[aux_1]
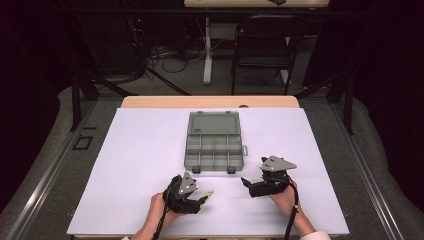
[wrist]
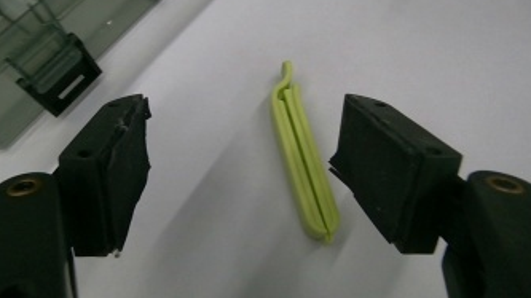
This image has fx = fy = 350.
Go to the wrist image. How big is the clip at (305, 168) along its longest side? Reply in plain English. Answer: The true length of the clip at (305, 168), not its pixel size, is 2.3in.
